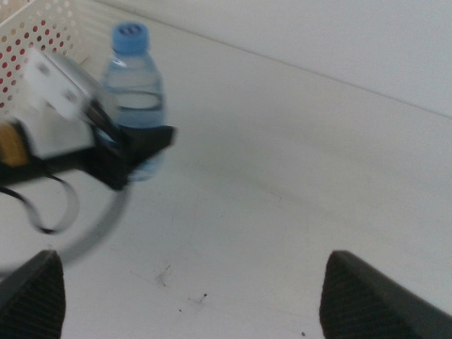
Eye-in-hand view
Tell me which way, left or right, the TCP should go for the bottle @ [130, 81].
Answer: left
Tool tip moves 20 in along its heading. Still short of the bottle @ [130, 81] afterwards?
Answer: No.
